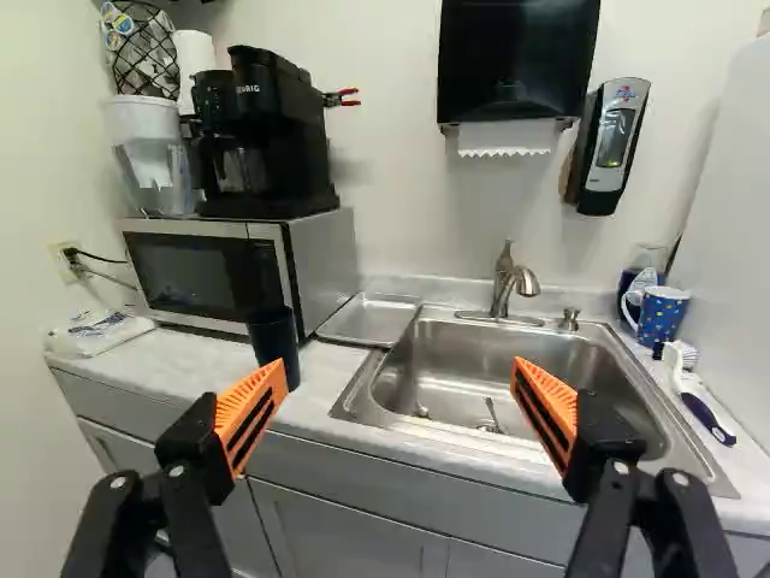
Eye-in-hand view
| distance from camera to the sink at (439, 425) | 20.0in |
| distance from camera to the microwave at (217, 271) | 27.2in |
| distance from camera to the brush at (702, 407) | 19.6in |
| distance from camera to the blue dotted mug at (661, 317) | 26.8in |
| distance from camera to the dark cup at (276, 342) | 21.2in |
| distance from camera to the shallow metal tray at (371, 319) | 35.1in |
